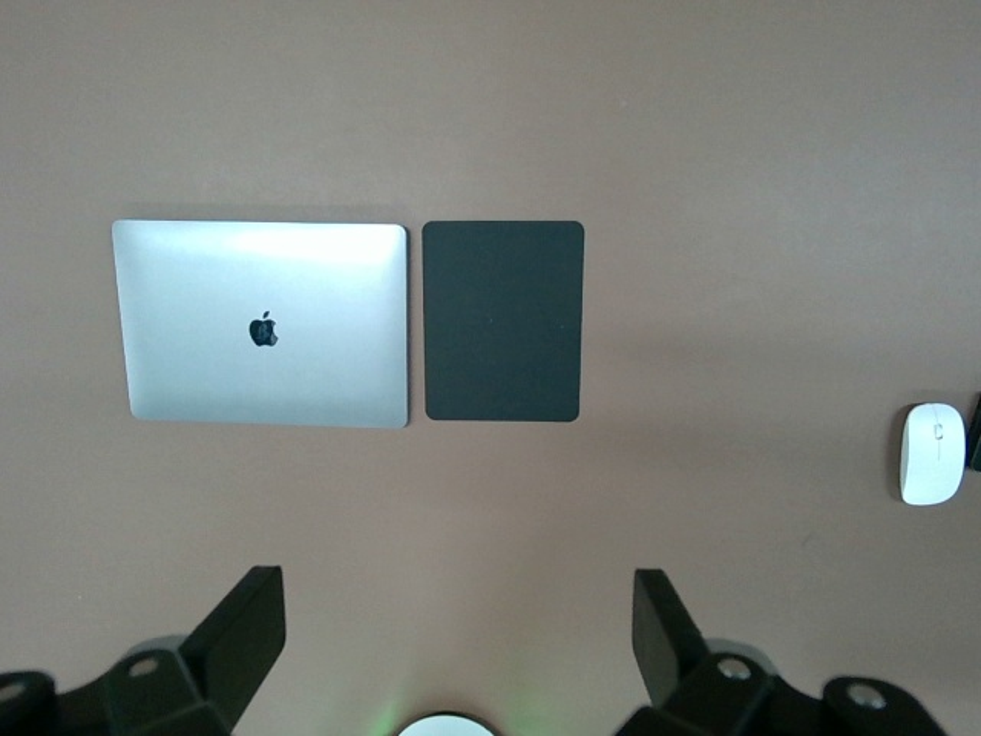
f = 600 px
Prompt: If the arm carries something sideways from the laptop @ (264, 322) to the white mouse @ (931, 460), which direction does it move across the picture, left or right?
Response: right

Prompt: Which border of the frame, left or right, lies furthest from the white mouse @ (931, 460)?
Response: left

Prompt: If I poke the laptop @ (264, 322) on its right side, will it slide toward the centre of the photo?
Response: no

